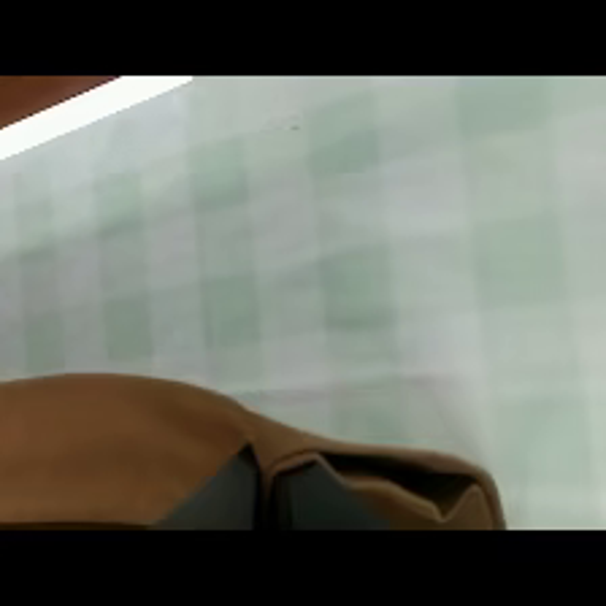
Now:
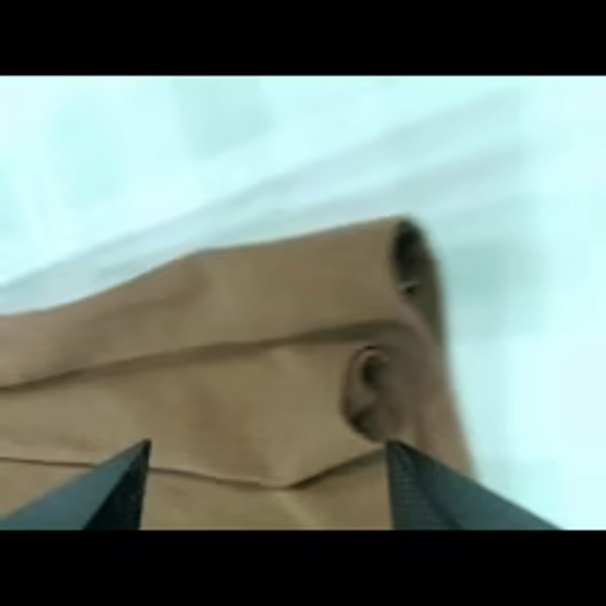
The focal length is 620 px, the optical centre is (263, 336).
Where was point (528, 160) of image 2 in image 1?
[593, 356]
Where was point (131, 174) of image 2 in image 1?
[269, 314]
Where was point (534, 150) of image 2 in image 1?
[597, 350]
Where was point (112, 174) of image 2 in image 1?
[251, 312]
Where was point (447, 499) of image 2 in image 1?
on the gripper
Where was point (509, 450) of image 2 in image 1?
out of view
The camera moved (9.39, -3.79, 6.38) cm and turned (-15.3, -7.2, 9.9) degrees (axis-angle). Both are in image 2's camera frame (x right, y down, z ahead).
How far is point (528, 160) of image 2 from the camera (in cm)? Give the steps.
Match in image 1: (593, 356)
Lens distortion: small
Without the rotation = (593, 356) rotated by (15.3, 7.2, -9.9) degrees = (701, 110)
Shift in x = 701 - 528 = 173 px
Pixels from centre = 701 - 263 = 438 px
Depth = (focal length * move right - pixels from centre * move ahead) / shift = (620 * 9.39 - 438 * 6.38) / 173 = (5821.8 - 2794.44) / 173 = 3027.36 / 173 = 17.5 cm
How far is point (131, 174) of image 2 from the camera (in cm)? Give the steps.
Match in image 1: (269, 314)
Lens distortion: small
Without the rotation = (269, 314) rotated by (15.3, 7.2, -9.9) degrees = (331, 134)
Shift in x = 331 - 131 = 200 px
Pixels from centre = 331 - 263 = 68 px
Depth = (focal length * move right - pixels from centre * move ahead) / shift = (620 * 9.39 - 68 * 6.38) / 200 = (5821.8 - 433.84) / 200 = 5387.96 / 200 = 26.9 cm
